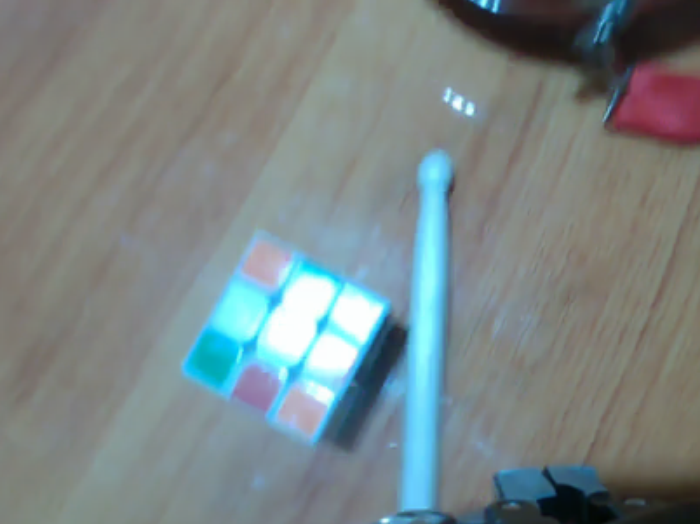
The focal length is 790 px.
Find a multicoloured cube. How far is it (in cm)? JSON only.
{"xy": [286, 350], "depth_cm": 27.5}
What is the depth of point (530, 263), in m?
0.333
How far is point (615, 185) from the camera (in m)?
0.335
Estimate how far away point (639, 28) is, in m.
0.342
